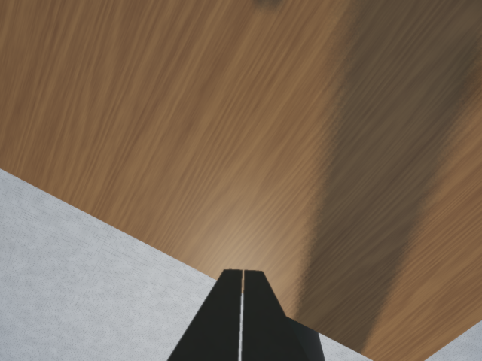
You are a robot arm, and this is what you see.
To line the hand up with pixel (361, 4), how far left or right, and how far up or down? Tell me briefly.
About 70 mm right and 118 mm up.
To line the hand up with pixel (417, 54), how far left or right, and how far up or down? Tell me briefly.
About 110 mm right and 89 mm up.
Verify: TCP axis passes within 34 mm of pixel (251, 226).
Nope
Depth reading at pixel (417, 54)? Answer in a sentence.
Pixel (417, 54) sits about 170 mm away.
